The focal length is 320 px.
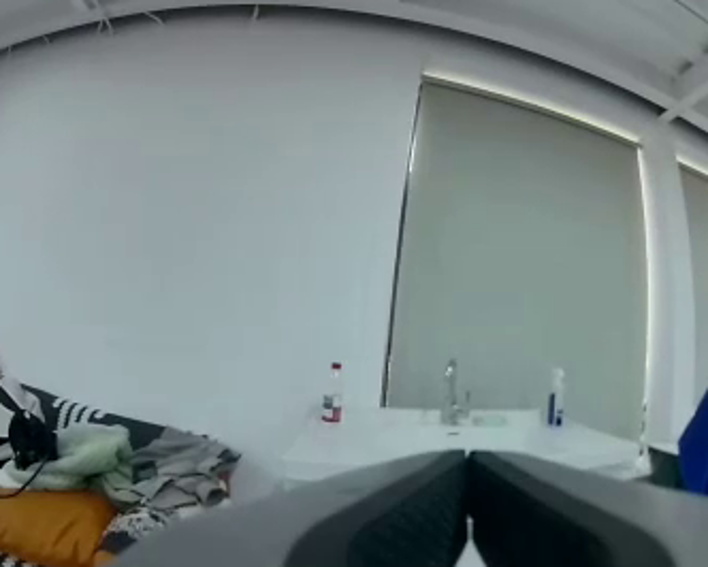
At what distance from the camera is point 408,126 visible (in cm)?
142.3

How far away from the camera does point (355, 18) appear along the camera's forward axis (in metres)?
1.55

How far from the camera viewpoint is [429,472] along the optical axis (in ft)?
0.28

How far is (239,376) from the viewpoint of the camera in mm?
1266

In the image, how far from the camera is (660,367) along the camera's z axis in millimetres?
1216

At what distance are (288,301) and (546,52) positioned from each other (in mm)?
1849

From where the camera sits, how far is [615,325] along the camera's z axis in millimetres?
1341

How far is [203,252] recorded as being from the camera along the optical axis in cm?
136.4

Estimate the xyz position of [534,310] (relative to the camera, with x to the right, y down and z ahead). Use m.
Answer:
(0.859, 0.131, 1.380)

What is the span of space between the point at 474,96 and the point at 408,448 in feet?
5.89

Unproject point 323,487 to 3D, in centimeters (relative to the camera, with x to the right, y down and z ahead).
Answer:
(-1.1, 5.4, 8.1)

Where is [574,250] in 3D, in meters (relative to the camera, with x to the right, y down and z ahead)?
(1.144, -0.187, 1.418)

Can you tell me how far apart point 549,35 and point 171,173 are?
6.697 feet

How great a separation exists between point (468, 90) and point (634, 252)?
1.39m

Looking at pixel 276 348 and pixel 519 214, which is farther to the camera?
pixel 519 214

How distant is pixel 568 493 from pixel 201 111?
1.86 meters

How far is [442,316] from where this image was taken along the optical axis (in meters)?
1.41

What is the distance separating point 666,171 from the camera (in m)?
1.34

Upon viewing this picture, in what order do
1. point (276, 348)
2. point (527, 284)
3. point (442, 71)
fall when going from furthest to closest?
point (442, 71), point (527, 284), point (276, 348)

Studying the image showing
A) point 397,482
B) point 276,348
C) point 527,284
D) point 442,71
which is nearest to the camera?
point 397,482

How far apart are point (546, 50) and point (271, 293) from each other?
1865 millimetres

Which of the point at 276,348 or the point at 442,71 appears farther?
the point at 442,71

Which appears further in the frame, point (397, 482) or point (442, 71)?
point (442, 71)
